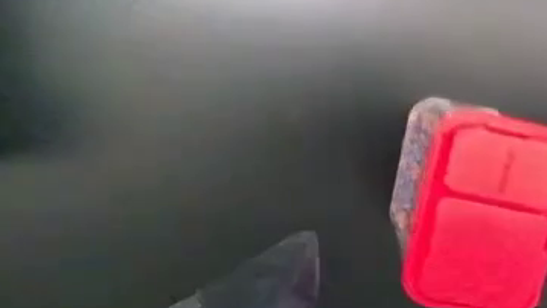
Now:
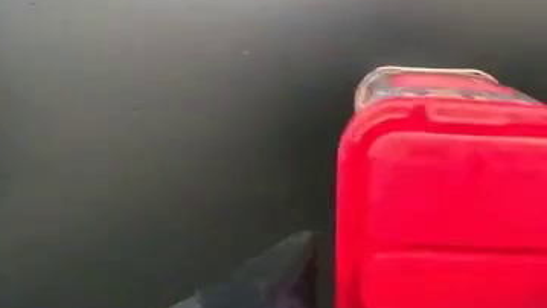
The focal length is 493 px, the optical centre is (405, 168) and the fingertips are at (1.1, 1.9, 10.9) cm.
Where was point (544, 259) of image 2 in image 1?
[540, 216]
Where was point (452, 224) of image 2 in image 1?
[492, 190]
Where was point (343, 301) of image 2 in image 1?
[419, 227]
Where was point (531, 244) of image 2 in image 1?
[534, 205]
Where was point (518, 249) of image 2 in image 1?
[526, 211]
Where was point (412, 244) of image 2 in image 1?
[467, 199]
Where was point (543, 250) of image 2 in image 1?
[540, 210]
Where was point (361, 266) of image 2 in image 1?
[436, 203]
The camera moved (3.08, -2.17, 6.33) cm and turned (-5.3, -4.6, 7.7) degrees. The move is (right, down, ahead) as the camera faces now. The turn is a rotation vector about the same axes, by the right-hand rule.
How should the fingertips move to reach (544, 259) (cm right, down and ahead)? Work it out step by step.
In image 1: (540, 216)
Lens distortion: small
With the camera's turn undone = (540, 216) rotated by (5.3, 4.6, -7.7) degrees = (585, 149)
Disparity in y = 149 - 259 = -110 px
Pixels from centre = 149 - 168 = -19 px
Depth = (focal length * move down - pixels from centre * move ahead) / disparity = (493 * (-2.17) - (-19) * 6.33) / (-110) = (-1069.81 - (-120.27)) / (-110) = -949.54 / (-110) = 8.6 cm
Right of the camera = (x - centre x) * depth / focal length = (544 - 405) * 8.6 / 493 = 2.4 cm
Down from the camera = (y - centre y) * depth / focal length = (259 - 168) * 8.6 / 493 = 1.6 cm
From the fingertips = (right, down, depth) - fingertips = (2.4, 1.6, 8.6) - (1.1, 1.9, 10.9) = (1.3, -0.3, -2.3) cm
Would the fingertips close on that exact spot? maybe
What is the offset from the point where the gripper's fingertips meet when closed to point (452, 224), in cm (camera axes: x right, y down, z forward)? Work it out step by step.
In image 1: (492, 190)
Lens distortion: small
With the camera's turn undone = (492, 190) rotated by (5.3, 4.6, -7.7) degrees = (533, 130)
Disparity in y = 130 - 224 = -94 px
Pixels from centre = 130 - 168 = -38 px
Depth = (focal length * move down - pixels from centre * move ahead) / disparity = (493 * (-2.17) - (-38) * 6.33) / (-94) = (-1069.81 - (-240.54)) / (-94) = -829.27 / (-94) = 8.8 cm
Right of the camera = (x - centre x) * depth / focal length = (452 - 405) * 8.8 / 493 = 0.8 cm
Down from the camera = (y - centre y) * depth / focal length = (224 - 168) * 8.8 / 493 = 1.0 cm
From the fingertips = (right, down, depth) - fingertips = (0.8, 1.0, 8.8) - (1.1, 1.9, 10.9) = (-0.3, -0.9, -2.1) cm
Would the fingertips close on that exact spot? maybe
